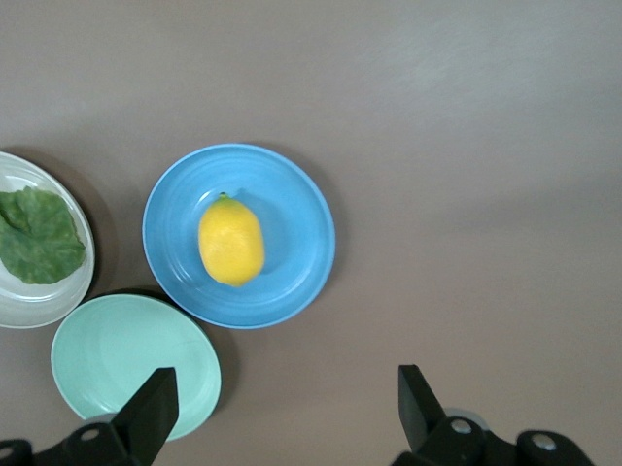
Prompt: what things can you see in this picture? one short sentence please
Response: there's a yellow lemon on a blue plate, a green leafy thing on a white plate, an empty mint-green plate, and two black gripper fingers.

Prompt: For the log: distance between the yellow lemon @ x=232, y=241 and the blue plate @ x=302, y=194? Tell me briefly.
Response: About 85 millimeters apart.

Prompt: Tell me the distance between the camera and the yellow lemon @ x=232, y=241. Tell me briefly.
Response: Estimated at 339 millimeters.

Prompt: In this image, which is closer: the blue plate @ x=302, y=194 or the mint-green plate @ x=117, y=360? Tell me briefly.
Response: The blue plate, it seems.

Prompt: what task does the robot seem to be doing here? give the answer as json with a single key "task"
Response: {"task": "seems to be picking or placing food items on plates"}

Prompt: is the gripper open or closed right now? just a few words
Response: open, fingers spread apart

